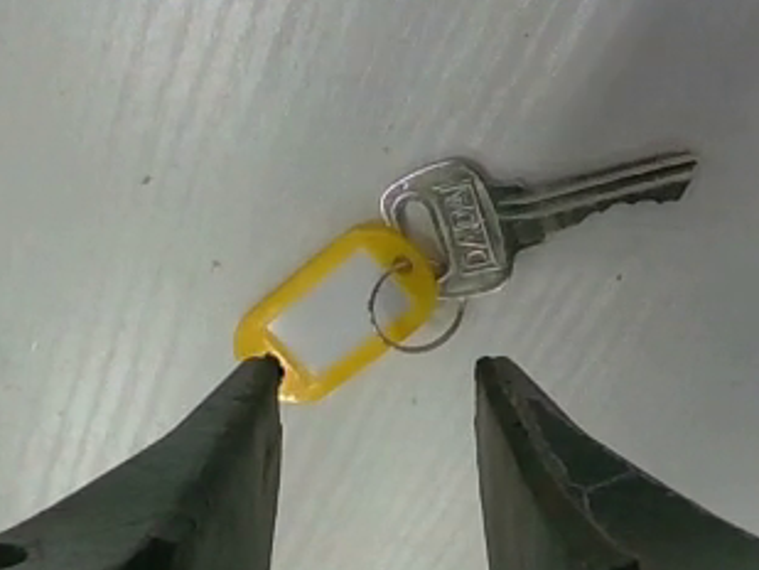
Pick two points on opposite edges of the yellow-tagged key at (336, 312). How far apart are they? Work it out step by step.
Physical size ≈ 2.3 cm
Edges: (300, 268), (374, 360)
Size in the image = √((374 - 300)² + (360 - 268)²) = 118 px
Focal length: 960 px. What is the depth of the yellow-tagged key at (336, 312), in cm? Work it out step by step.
Distance from the camera = focal length × physical size / size in the image = 960 × 2.3 / 118 = 18.7 cm
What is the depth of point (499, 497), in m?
0.121
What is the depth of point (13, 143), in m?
0.182
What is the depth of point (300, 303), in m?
0.183
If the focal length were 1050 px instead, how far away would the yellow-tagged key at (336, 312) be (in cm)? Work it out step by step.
Distance from the camera = focal length × physical size / size in the image = 1050 × 2.3 / 118 = 20.5 cm
